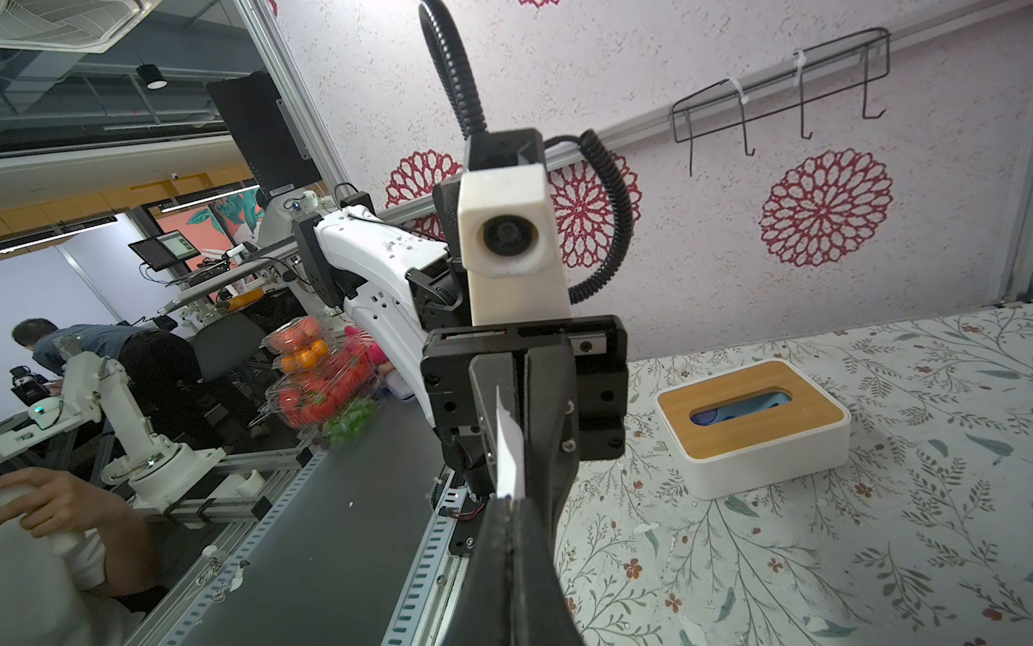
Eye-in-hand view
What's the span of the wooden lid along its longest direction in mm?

171 millimeters

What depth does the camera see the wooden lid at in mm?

404 millimeters

